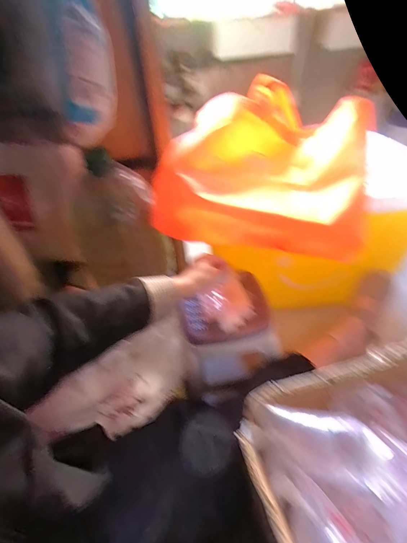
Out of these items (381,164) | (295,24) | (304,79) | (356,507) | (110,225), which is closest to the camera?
(356,507)

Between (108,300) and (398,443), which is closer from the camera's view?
(398,443)

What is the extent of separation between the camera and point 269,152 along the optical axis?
25.41 inches

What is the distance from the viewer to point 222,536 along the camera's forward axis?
1.394ft

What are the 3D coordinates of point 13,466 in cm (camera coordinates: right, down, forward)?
(-13.6, 13.9, 19.3)

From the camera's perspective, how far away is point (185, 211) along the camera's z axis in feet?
2.040

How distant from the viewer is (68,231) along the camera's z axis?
653mm

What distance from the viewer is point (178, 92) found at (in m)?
1.764

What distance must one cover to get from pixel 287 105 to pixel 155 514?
0.877 metres

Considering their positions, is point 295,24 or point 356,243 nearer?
point 356,243

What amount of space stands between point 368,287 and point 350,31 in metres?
1.553

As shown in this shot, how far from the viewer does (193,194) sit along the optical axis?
0.587 metres

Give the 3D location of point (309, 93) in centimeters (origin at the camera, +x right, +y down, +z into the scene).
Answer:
(67.1, -112.0, 170.6)

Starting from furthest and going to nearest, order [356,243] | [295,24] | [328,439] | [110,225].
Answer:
[295,24]
[110,225]
[356,243]
[328,439]

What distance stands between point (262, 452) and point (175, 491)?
158mm

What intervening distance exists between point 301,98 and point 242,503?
6.579 ft

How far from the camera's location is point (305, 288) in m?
0.845

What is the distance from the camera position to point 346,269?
2.560 feet

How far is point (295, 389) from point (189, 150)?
504 mm

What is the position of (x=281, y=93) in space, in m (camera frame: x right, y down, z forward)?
(0.203, -0.464, 0.705)

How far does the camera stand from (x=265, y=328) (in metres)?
0.606

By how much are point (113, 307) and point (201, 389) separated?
350 mm

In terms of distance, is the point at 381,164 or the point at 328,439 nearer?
the point at 328,439
